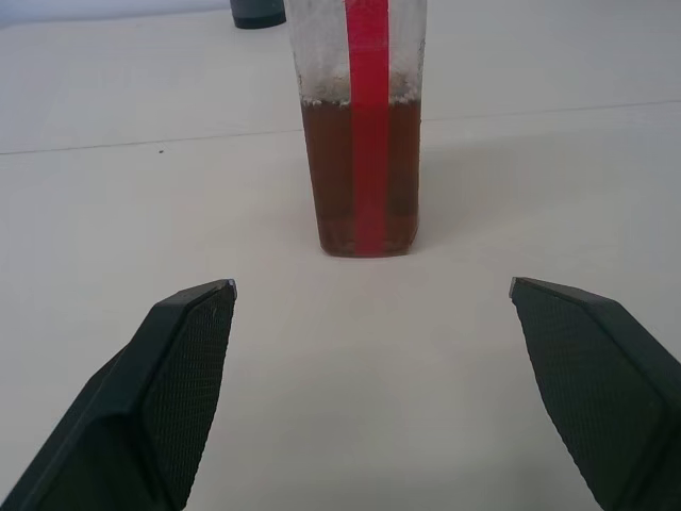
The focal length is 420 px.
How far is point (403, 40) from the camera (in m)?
0.142
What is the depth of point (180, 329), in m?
0.070
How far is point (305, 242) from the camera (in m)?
0.203
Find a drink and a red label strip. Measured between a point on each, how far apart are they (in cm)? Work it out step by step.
Drink: pixel (327, 119), depth ~ 15.8 cm
Red label strip: pixel (372, 185), depth ~ 17.1 cm
Difference across the image ~ 2.9 cm
Depth difference = 17.1 - 15.8 = 1.3 cm
Distance = sqrt(difference across the image**2 + depth difference**2) = sqrt(2.9**2 + 1.3**2) = 3.2 cm
